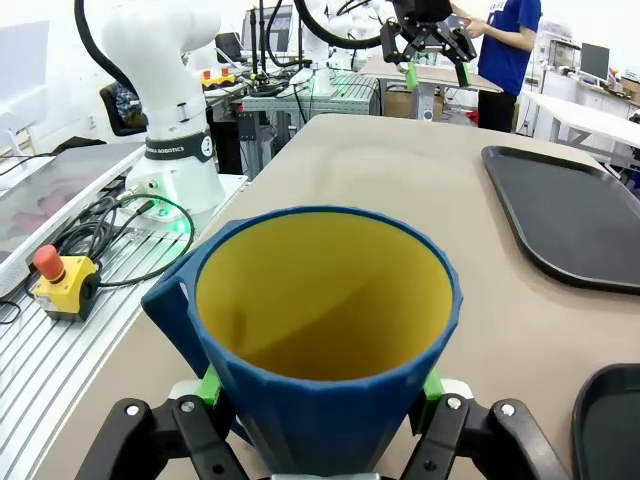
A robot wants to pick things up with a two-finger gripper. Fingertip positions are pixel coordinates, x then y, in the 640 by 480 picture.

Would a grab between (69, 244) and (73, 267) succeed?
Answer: No

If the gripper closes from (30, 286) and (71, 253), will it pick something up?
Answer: Yes

